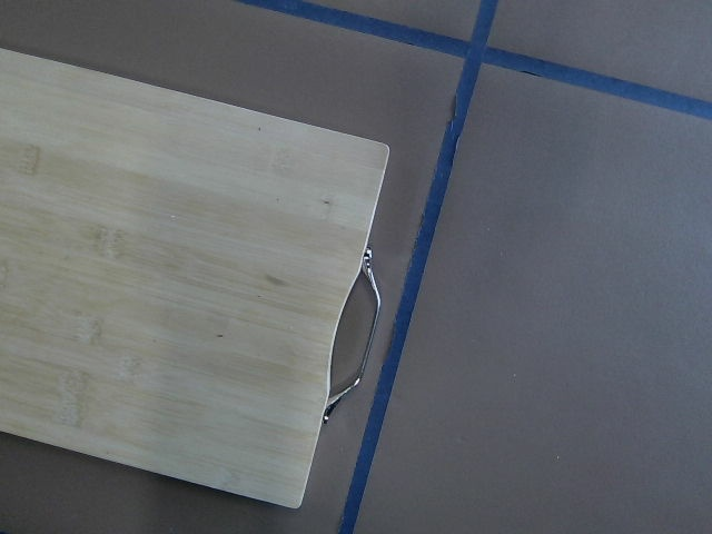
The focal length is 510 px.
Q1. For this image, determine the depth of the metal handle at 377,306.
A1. ~13.2 in.

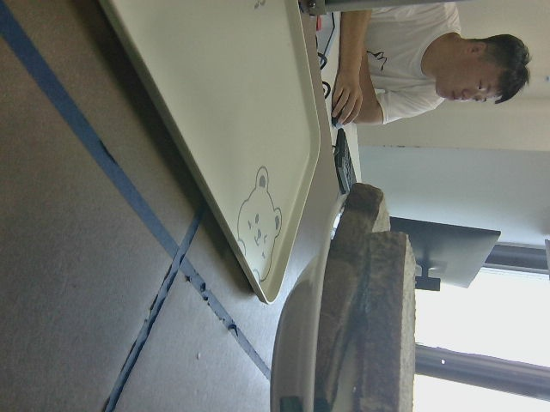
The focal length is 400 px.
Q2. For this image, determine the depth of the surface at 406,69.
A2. ~54.7 in.

